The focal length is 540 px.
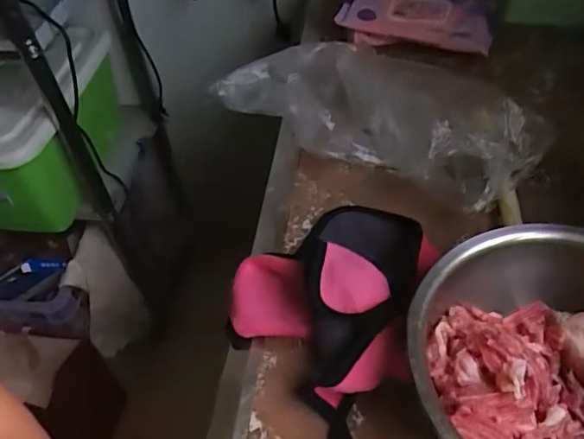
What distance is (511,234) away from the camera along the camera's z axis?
440mm

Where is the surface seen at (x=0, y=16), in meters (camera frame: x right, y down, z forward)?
(-0.440, -0.305, 0.822)

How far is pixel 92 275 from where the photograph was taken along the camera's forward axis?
1110mm

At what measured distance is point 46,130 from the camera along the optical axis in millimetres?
874

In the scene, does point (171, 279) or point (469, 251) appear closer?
point (469, 251)

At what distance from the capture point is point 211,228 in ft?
4.642

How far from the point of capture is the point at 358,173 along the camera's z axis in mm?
619

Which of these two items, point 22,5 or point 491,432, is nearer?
point 491,432

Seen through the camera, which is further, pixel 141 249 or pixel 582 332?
pixel 141 249

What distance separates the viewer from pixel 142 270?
4.877 ft

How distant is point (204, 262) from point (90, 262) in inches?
16.20

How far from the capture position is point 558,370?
1.384 feet

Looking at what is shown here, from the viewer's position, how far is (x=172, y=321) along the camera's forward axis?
5.081ft

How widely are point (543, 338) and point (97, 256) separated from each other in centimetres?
91.5

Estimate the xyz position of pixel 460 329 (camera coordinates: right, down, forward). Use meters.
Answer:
(0.132, 0.086, 0.427)

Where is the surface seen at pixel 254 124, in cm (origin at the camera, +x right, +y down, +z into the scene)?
(-7.9, -20.1, 114.4)

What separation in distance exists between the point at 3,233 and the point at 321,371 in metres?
1.102

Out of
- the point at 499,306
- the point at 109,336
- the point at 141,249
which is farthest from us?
the point at 141,249

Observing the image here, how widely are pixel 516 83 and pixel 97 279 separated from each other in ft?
2.797

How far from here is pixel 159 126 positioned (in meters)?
1.204

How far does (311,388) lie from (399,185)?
25.0cm

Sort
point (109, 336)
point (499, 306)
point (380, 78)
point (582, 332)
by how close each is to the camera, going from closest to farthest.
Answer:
1. point (582, 332)
2. point (499, 306)
3. point (380, 78)
4. point (109, 336)

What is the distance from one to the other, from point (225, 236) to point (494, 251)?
3.430ft
